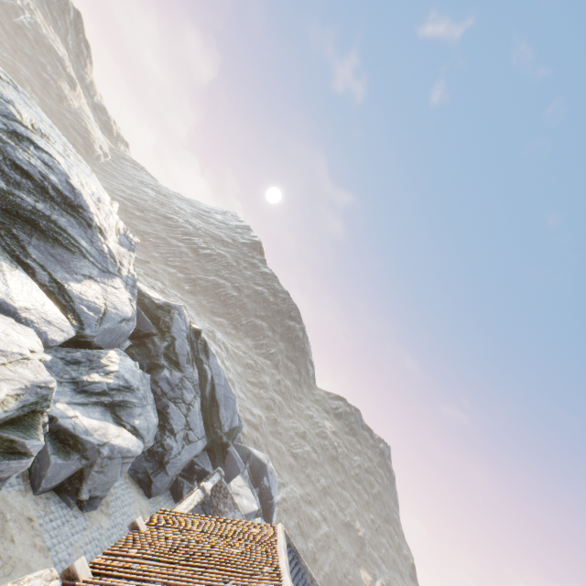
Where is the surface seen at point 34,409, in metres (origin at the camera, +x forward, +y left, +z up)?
(7.96, 7.03, -3.17)

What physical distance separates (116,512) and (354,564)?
63.4 metres

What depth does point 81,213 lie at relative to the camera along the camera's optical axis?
15.0m

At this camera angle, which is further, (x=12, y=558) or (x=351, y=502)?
(x=351, y=502)

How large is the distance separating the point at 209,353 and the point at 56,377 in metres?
13.4

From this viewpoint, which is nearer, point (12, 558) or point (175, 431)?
point (12, 558)

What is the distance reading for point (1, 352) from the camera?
7.44 meters

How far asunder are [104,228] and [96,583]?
16.2 m

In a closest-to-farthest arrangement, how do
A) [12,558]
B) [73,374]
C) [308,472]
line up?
[12,558], [73,374], [308,472]

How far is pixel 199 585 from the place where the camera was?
19.7 feet

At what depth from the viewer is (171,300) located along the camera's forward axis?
63781 mm

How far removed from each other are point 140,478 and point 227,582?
13.3m

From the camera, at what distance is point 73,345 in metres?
13.8

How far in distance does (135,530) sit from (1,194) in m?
13.1

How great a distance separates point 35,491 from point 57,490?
1.07m

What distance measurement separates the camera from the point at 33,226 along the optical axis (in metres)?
12.8

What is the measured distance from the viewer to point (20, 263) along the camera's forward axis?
38.1 feet

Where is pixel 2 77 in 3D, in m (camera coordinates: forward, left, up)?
(15.50, 15.38, 11.41)

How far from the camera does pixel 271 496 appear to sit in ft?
93.8

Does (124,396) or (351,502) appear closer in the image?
(124,396)

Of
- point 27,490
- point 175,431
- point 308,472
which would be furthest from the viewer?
point 308,472

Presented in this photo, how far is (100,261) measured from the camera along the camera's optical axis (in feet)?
52.1

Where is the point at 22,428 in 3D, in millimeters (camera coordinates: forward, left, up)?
(7480, 6908, -3471)
